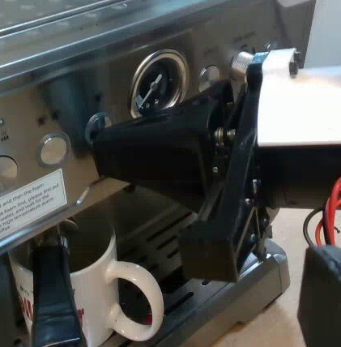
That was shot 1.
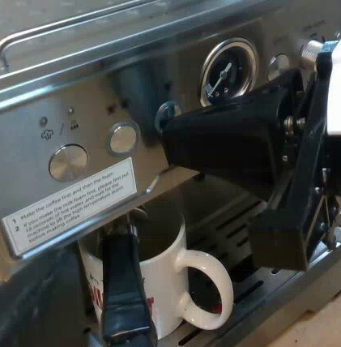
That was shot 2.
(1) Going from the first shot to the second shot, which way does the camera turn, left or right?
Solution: left
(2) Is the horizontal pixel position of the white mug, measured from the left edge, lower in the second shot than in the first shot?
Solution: no
